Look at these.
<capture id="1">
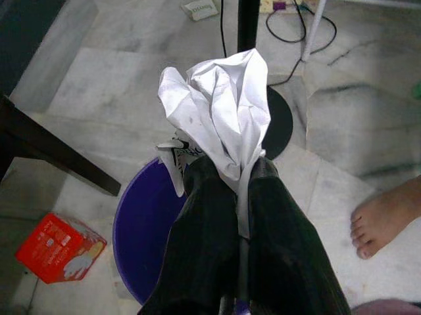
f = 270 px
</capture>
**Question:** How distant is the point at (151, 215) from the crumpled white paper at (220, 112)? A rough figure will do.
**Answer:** Approx. 47 centimeters.

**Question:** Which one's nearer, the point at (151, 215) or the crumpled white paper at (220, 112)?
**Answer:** The crumpled white paper at (220, 112).

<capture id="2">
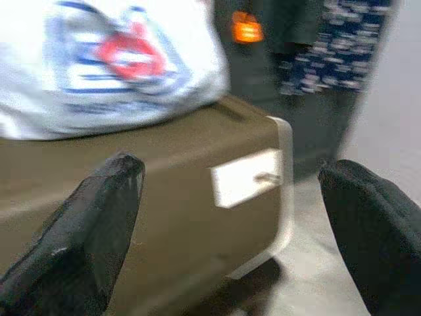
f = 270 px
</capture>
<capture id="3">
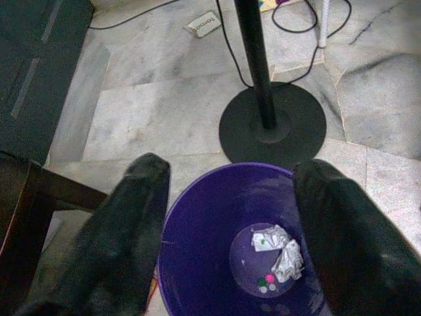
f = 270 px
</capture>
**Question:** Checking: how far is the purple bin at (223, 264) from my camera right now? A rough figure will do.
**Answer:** Approx. 61 centimeters.

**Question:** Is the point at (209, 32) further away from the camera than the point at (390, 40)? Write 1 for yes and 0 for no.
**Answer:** 1

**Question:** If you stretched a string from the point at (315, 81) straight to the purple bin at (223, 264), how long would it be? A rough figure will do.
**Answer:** Approx. 56 centimeters.

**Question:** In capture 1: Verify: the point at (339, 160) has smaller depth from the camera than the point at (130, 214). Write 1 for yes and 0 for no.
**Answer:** 0

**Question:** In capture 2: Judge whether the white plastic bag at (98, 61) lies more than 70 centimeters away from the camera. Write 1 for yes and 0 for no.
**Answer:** 0

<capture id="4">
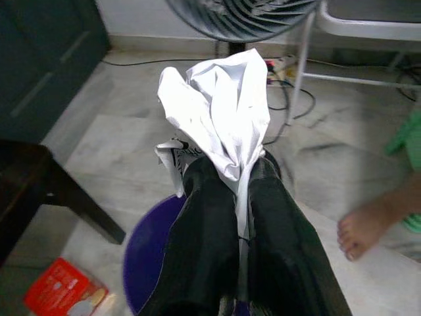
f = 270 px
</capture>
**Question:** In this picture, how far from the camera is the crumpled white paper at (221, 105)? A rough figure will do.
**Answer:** Approx. 9 centimeters.

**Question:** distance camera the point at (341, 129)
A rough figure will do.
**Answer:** Approx. 97 centimeters.

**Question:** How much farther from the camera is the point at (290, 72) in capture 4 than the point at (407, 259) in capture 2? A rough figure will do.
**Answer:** 109 centimeters.

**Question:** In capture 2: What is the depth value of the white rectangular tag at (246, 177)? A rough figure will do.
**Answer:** Approx. 34 centimeters.

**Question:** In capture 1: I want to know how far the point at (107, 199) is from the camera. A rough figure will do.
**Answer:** Approx. 74 centimeters.

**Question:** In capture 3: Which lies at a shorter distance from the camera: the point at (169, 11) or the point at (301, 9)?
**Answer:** The point at (301, 9).

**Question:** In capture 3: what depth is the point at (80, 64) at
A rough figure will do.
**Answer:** Approx. 107 centimeters.

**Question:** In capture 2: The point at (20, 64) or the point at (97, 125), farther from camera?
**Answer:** The point at (97, 125).

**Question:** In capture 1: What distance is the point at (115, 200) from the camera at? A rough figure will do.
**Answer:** Approx. 74 centimeters.

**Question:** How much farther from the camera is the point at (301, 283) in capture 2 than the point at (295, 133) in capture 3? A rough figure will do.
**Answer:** 19 centimeters.

